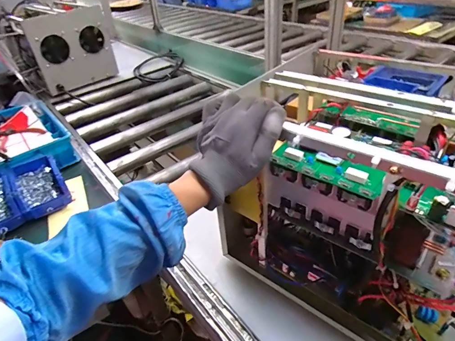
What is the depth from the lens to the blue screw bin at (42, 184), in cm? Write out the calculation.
Opposite edges: (26, 161), (50, 214)
Actual size parallel to the image plane ≈ 13.7 cm
Apparent size = √((50 - 26)² + (214 - 161)²) = 58 px
Focal length ≈ 310 px
Depth = focal length × actual size / apparent size = 310 × 13.7 / 58 = 73.2 cm
